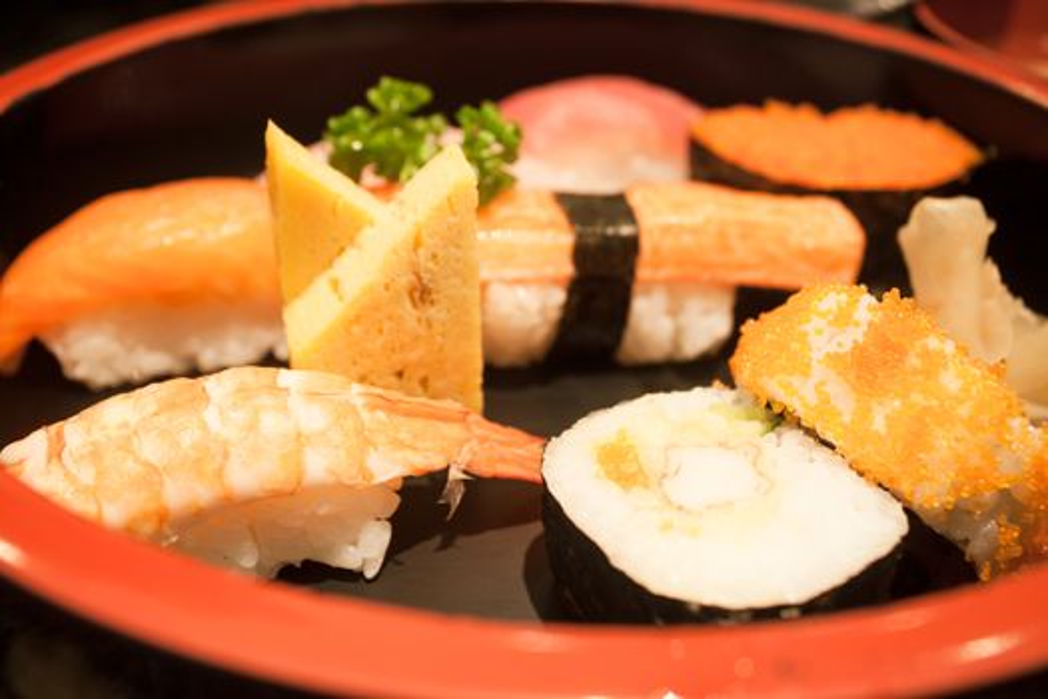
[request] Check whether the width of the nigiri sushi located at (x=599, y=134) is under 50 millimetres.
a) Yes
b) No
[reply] a
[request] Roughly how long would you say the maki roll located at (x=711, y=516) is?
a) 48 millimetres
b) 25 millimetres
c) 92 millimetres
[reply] a
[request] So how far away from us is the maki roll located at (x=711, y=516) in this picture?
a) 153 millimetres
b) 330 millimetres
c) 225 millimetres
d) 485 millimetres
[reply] c
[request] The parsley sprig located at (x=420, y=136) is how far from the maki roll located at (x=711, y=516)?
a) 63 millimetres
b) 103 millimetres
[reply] b
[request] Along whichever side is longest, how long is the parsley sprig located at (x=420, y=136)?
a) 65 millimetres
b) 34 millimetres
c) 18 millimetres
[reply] b
